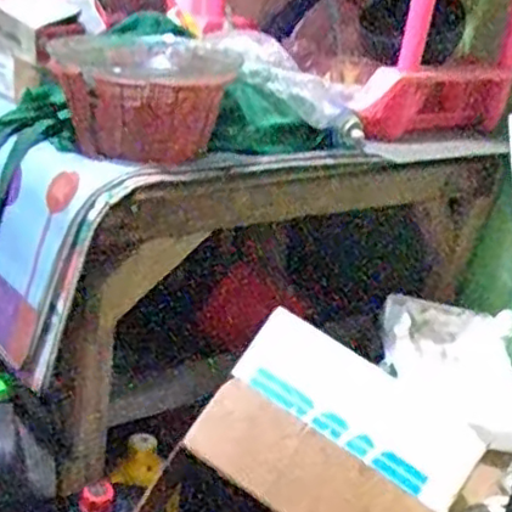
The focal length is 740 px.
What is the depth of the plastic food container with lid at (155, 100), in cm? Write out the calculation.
Endpoints: (47, 62), (238, 70)
True span ≈ 22.0 cm
Span in pixels = sqrt((238 - 47)^2 + (70 - 62)^2) = 191 px
Distance from the camera = focal length * true span / span in pixels = 740 * 22.0 / 191 = 85.2 cm
